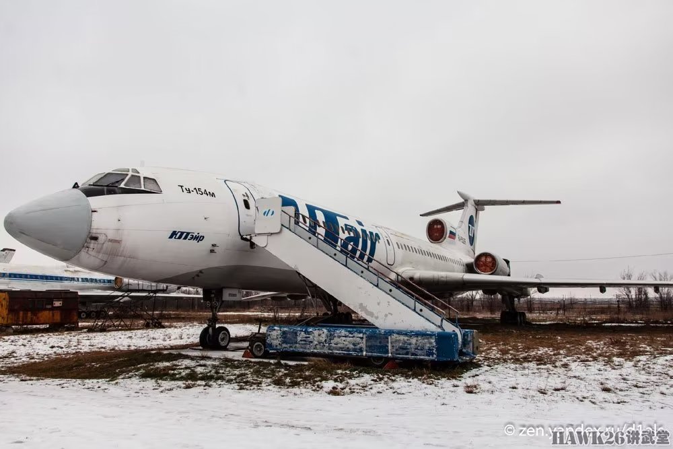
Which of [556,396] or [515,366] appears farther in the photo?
[515,366]

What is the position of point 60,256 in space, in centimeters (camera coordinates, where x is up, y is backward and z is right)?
(-56, -832, -476)

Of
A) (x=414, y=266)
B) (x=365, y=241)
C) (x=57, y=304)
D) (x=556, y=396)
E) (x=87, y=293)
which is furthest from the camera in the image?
(x=87, y=293)

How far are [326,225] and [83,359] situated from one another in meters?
6.77

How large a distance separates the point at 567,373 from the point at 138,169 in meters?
8.79

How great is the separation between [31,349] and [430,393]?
499 inches

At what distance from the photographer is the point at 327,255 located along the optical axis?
387 inches

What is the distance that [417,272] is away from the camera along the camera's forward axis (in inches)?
694

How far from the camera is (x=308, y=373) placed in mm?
8086

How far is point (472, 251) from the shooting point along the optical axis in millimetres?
28766

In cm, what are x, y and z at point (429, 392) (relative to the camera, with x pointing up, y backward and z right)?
(-235, -674, 130)

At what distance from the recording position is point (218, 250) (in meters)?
10.3

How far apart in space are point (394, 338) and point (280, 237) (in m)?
3.21

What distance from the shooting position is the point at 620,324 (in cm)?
2245

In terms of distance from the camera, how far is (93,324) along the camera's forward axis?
2659 cm

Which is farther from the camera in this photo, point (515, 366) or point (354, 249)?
point (354, 249)

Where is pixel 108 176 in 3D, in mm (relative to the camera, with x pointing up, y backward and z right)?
(932, -9398, -4456)

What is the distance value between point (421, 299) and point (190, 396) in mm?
4630

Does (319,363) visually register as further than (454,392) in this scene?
Yes

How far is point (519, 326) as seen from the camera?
21469 millimetres

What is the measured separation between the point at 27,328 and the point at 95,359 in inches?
649

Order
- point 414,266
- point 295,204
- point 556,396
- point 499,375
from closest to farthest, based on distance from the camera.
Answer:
1. point 556,396
2. point 499,375
3. point 295,204
4. point 414,266

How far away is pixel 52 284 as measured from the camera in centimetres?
3375
